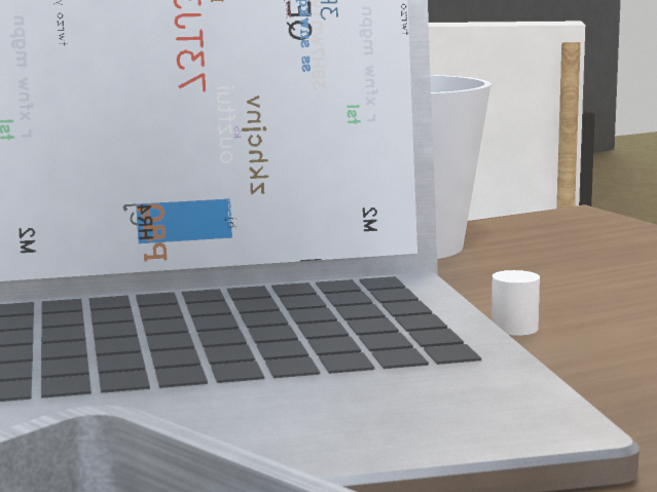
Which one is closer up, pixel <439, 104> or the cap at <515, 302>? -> the cap at <515, 302>
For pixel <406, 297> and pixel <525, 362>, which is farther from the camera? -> pixel <406, 297>
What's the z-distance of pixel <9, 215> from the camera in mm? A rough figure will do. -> 506 millimeters
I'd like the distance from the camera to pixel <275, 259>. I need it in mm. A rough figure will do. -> 531 millimeters
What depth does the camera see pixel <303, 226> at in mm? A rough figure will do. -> 533 millimeters
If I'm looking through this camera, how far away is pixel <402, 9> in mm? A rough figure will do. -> 534 millimeters
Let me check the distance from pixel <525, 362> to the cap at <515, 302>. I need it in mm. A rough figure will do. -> 66 millimeters
